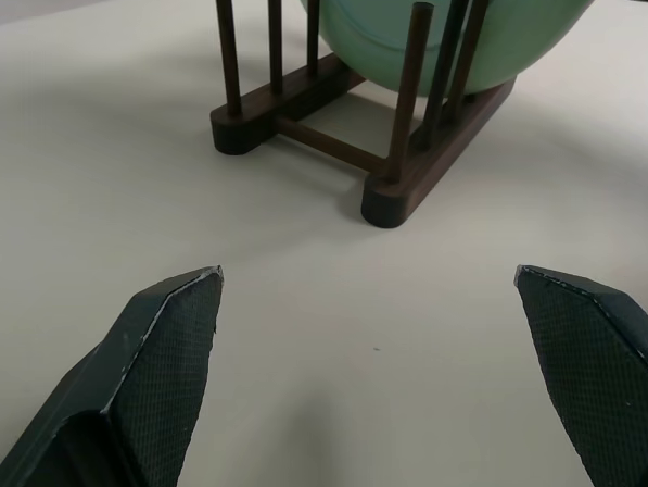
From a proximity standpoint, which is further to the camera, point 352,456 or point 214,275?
point 352,456

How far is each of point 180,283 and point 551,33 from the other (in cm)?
23.2

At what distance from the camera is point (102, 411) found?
0.180 ft

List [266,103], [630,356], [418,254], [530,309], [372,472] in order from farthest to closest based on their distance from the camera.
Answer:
[266,103] > [418,254] > [372,472] > [530,309] > [630,356]

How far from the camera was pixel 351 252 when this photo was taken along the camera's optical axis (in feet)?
0.648

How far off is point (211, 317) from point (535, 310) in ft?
0.235

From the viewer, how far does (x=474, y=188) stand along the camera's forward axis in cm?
23.8

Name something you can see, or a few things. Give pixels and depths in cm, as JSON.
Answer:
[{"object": "green plate", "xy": [534, 30], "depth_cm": 21.6}, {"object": "rack", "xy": [341, 144], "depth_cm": 23.8}]

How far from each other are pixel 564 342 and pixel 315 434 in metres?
0.081

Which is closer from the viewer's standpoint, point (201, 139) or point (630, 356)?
point (630, 356)

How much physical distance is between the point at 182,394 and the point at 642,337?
7.7cm

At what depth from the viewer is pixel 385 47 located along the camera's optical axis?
0.848 ft

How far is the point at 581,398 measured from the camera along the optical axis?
0.077 meters

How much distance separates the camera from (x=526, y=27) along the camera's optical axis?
21.4 cm

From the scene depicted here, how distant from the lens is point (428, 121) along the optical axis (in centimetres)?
22.1

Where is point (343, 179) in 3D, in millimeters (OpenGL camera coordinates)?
(11, 35, -238)

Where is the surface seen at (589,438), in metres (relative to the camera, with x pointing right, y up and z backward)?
(0.047, -0.035, -0.074)

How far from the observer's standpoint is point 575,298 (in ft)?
0.254
